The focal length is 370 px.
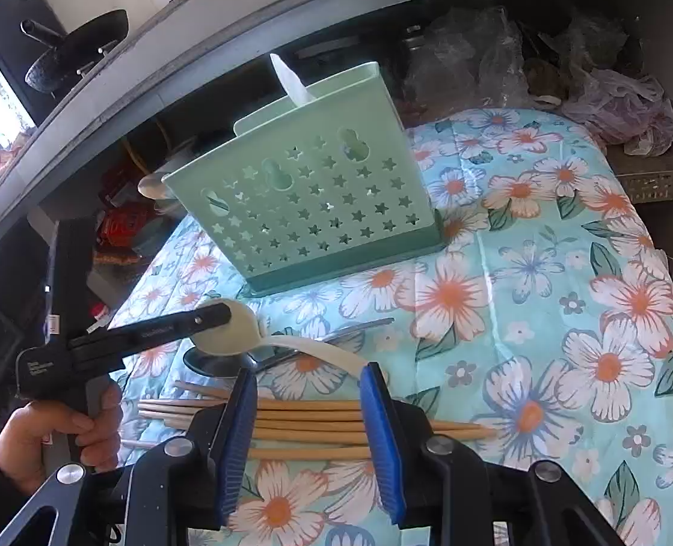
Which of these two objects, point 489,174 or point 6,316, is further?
point 6,316

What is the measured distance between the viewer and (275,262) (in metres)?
0.314

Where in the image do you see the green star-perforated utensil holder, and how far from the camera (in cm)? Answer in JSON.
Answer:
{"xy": [310, 203], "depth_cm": 26.8}

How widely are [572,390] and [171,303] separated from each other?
37.9 cm

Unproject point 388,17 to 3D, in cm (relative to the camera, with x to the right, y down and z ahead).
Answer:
(12.5, -55.8, 66.5)

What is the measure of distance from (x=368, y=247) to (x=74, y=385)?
0.233 meters

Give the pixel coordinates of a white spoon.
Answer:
(288, 80)

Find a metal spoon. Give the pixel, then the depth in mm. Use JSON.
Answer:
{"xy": [213, 360], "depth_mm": 276}

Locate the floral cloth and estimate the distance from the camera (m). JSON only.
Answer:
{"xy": [580, 371], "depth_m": 0.172}

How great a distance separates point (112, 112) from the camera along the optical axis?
42.4cm

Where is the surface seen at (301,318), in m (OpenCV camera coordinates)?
(-0.026, 0.034, 0.277)

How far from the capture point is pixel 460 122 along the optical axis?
40.9 centimetres

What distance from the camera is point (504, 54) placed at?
45.3cm

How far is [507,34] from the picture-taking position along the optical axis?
0.437 meters

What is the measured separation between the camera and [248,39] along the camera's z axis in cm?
37.3

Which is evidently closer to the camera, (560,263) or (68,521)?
(68,521)

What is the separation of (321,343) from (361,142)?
0.443 feet

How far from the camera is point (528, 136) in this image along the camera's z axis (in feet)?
1.119

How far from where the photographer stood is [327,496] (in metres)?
0.174

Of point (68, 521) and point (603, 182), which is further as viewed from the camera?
point (603, 182)

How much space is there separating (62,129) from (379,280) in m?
0.572
